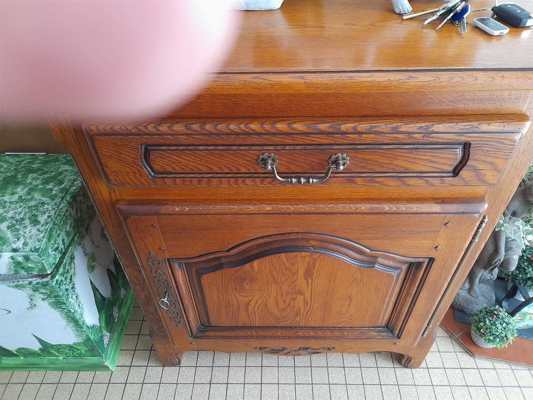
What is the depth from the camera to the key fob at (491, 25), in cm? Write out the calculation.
Opposite edges: (476, 17), (504, 34)
Physical size across the view: about 5.4 cm
Size in the image = sqrt((504 - 476)^2 + (34 - 17)^2) = 33 px
Focal length: about 380 px
Depth = focal length * physical size / size in the image = 380 * 5.4 / 33 = 62.2 cm
